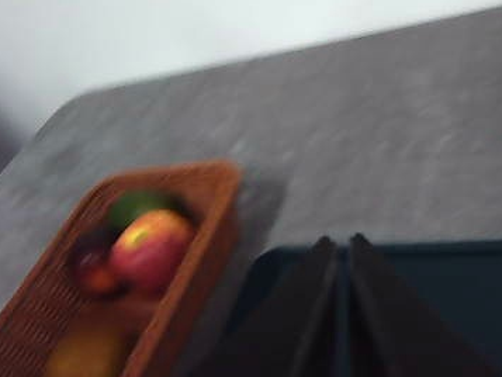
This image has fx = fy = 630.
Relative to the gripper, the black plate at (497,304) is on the right.
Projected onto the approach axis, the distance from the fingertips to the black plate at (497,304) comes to 26.4 centimeters.
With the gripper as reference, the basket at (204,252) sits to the left.
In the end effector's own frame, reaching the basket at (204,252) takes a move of 11.3 centimeters left, 23.7 centimeters down and 34.9 centimeters forward.
